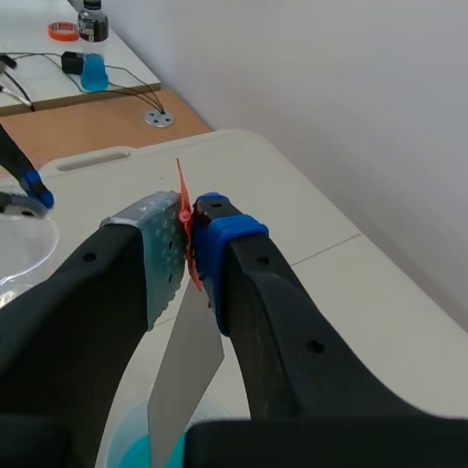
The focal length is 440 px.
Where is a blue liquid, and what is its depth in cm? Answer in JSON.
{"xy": [93, 78], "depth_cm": 108.7}
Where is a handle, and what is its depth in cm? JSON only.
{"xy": [97, 157], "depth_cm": 61.4}
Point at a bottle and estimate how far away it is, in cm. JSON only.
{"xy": [93, 22], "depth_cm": 97.5}
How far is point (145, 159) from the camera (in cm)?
61.9
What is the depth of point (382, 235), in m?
0.733
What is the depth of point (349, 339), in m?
0.466
